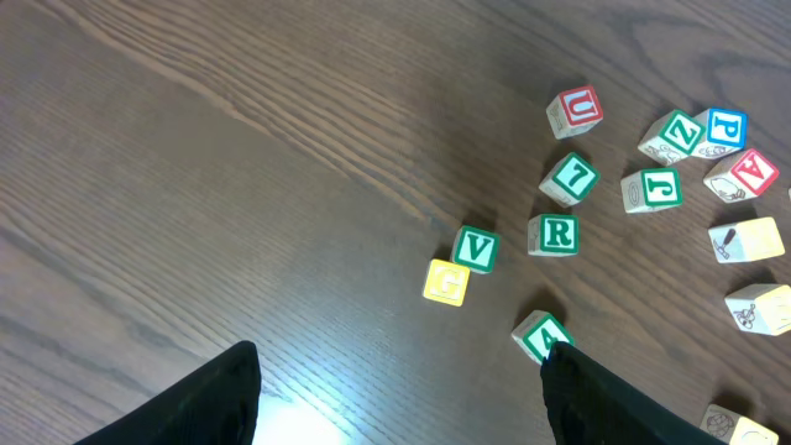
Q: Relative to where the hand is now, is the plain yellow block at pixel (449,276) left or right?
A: right
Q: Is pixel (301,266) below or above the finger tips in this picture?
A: above
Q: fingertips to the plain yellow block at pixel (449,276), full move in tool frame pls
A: 39 mm to the right, 98 mm down and 185 mm forward
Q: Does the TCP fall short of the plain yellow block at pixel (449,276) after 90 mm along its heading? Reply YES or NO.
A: YES
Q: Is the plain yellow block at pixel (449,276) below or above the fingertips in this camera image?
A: above
